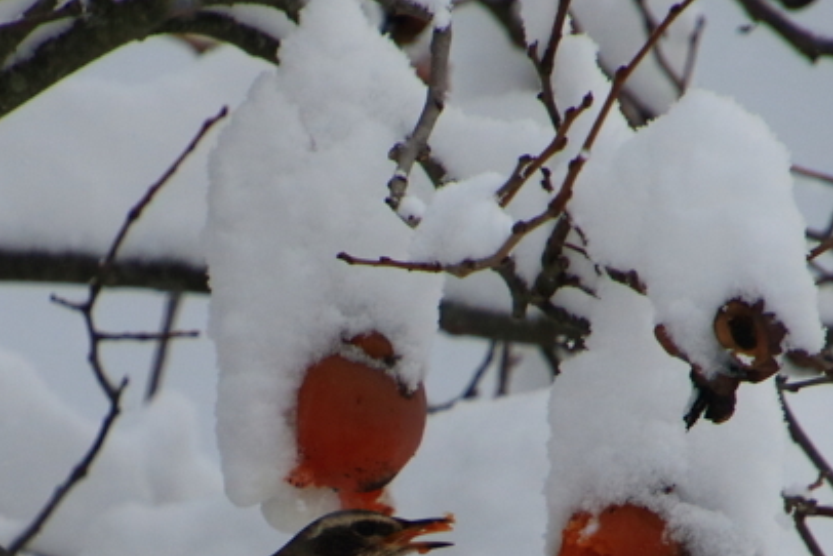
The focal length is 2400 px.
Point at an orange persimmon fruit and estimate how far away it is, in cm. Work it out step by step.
Pixel: (353, 423)
Opposite edges: (341, 503), (370, 333)
Size in pixels = √((370 - 341)² + (503 - 333)²) = 172 px
Real size ≈ 5.5 cm
Depth = focal length × real size / size in pixels = 2400 × 5.5 / 172 = 76.7 cm
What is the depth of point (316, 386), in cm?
76.0
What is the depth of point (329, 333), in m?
0.76
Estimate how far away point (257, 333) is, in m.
0.77
